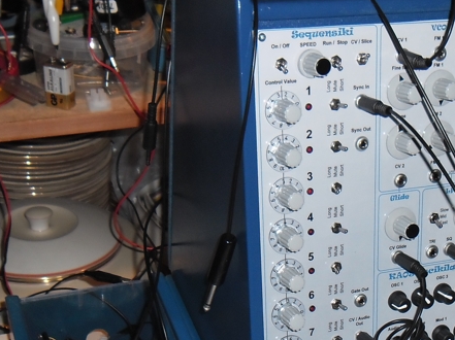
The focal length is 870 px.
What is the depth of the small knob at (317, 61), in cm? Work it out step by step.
Opposite edges: (298, 63), (331, 63)
True size ~ 2.2 cm
Apparent size = 331 - 298 = 33 px
Distance from the camera = focal length * true size / apparent size = 870 * 2.2 / 33 = 58.0 cm
